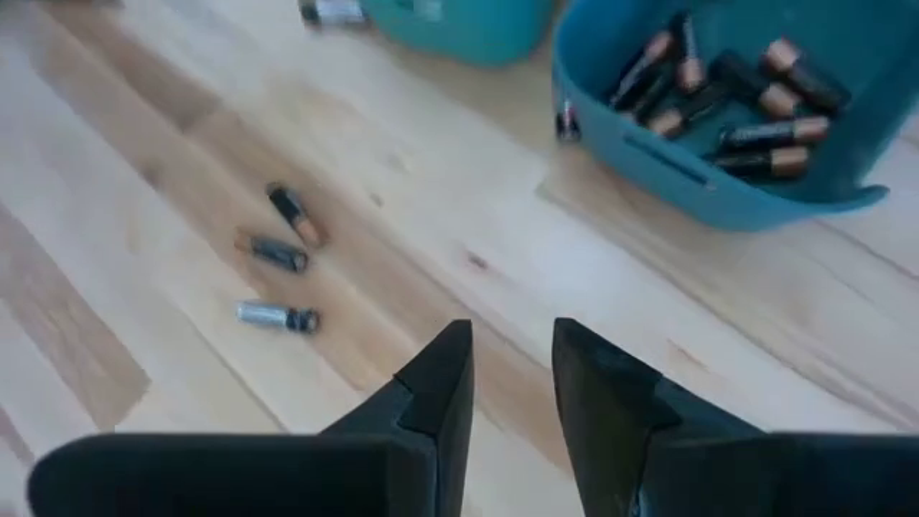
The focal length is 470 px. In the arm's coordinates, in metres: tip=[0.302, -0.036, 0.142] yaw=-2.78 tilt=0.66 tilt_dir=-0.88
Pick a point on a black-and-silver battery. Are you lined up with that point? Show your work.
Black-and-silver battery: pixel (256, 313)
Going straight down, the gripper lands at: (553, 367)
Offset right in the image ~ -0.174 m
Offset up in the image ~ 0.033 m
Image right, in the arm's axes = (cos(yaw), sin(yaw)) = (cos(-2.78), sin(-2.78)) = (-0.935, -0.354)
Image up, in the arm's axes = (-sin(yaw), cos(yaw)) = (0.354, -0.935)
Move = offset right * image right + offset up * image up = -0.174 * (-0.935, -0.354) + 0.033 * (0.354, -0.935) = (0.174, 0.031) m
Goal = tip + move = (0.302, -0.036) + (0.174, 0.031) = (0.476, -0.005) m
Distance to move = sqrt(0.174**2 + 0.031**2) = 0.177 m
Lined up (within 0.02 m)? 0.177 >= 0.02, so no
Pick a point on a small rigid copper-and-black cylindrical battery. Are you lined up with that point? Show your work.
Small rigid copper-and-black cylindrical battery: pixel (799, 131)
Going straight down, the gripper lands at: (553, 367)
Offset right in the image ~ 0.129 m
Offset up in the image ~ 0.116 m
Image right, in the arm's axes = (cos(yaw), sin(yaw)) = (cos(-2.78), sin(-2.78)) = (-0.935, -0.354)
Image up, in the arm's axes = (-sin(yaw), cos(yaw)) = (0.354, -0.935)
Move = offset right * image right + offset up * image up = 0.129 * (-0.935, -0.354) + 0.116 * (0.354, -0.935) = (-0.080, -0.154) m
Goal = tip + move = (0.302, -0.036) + (-0.080, -0.154) = (0.222, -0.190) m
Distance to move = sqrt((-0.080)**2 + (-0.154)**2) = 0.174 m
Lined up (within 0.02 m)? 0.174 >= 0.02, so no
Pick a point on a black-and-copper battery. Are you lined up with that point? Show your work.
Black-and-copper battery: pixel (809, 79)
Going straight down, the gripper lands at: (553, 367)
Offset right in the image ~ 0.139 m
Offset up in the image ~ 0.145 m
Image right, in the arm's axes = (cos(yaw), sin(yaw)) = (cos(-2.78), sin(-2.78)) = (-0.935, -0.354)
Image up, in the arm's axes = (-sin(yaw), cos(yaw)) = (0.354, -0.935)
Move = offset right * image right + offset up * image up = 0.139 * (-0.935, -0.354) + 0.145 * (0.354, -0.935) = (-0.079, -0.185) m
Goal = tip + move = (0.302, -0.036) + (-0.079, -0.185) = (0.223, -0.221) m
Distance to move = sqrt((-0.079)**2 + (-0.185)**2) = 0.201 m
Lined up (within 0.02 m)? 0.201 >= 0.02, so no
